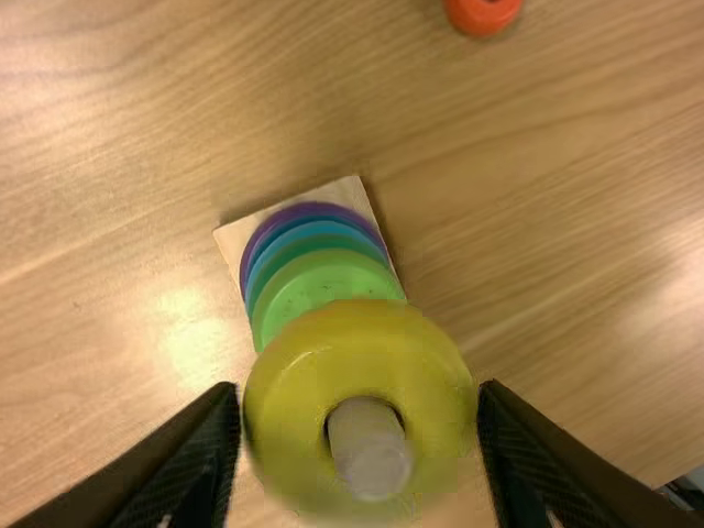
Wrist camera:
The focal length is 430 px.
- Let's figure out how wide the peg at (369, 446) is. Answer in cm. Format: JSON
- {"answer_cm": 1.3}
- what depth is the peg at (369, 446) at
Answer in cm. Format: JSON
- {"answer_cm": 6.9}
